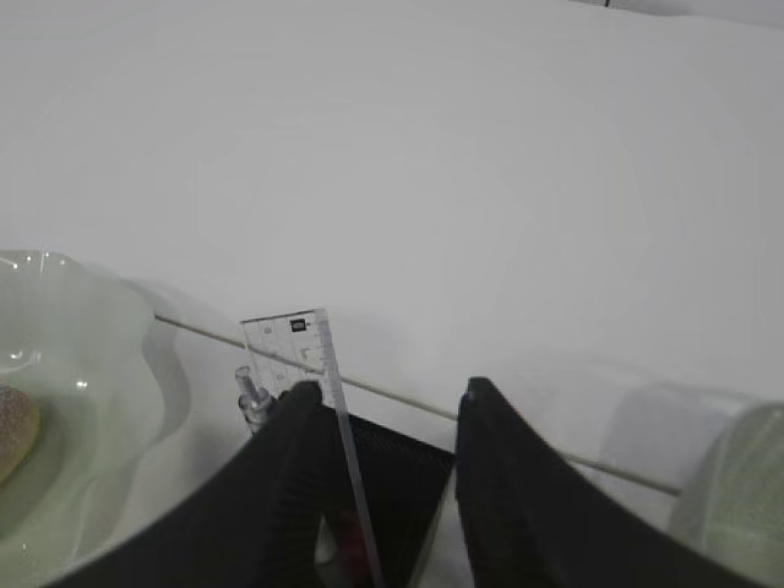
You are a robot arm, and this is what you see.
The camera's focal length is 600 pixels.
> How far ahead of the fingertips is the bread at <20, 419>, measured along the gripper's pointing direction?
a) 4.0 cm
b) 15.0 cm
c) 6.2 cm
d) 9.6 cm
b)
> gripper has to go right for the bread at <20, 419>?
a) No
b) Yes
a)
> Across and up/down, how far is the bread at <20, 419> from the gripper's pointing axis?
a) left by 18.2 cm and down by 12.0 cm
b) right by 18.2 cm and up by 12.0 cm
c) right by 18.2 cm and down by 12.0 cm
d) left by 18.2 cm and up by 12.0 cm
a)
